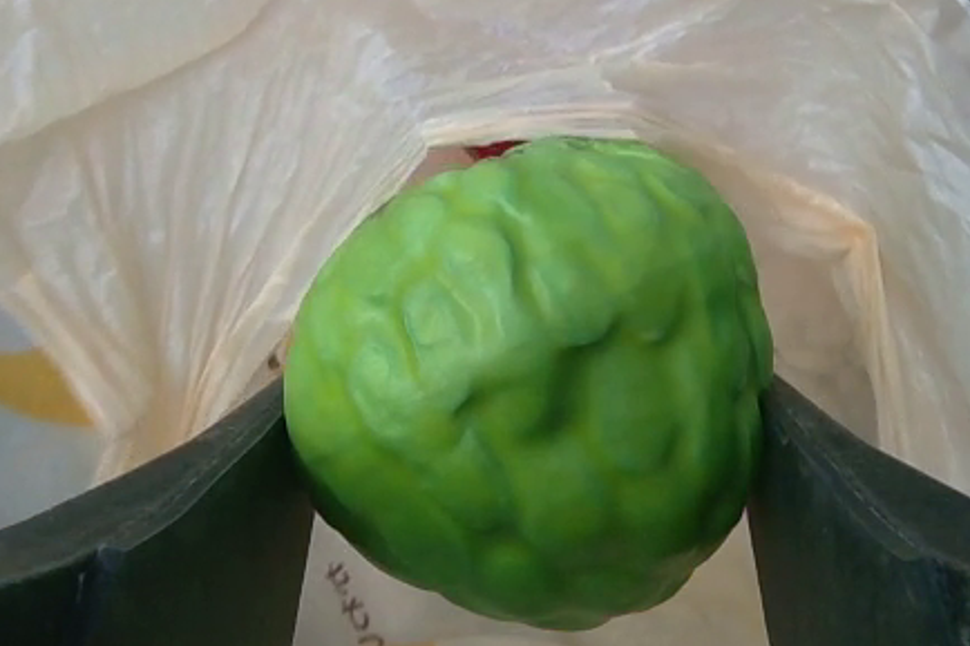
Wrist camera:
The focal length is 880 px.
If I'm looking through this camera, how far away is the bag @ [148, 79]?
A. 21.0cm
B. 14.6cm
B
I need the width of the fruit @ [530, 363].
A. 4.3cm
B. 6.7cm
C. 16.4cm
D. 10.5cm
B
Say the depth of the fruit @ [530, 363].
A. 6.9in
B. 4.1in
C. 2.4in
B
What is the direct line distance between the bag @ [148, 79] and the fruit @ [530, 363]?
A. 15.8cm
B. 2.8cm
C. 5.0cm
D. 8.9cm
D
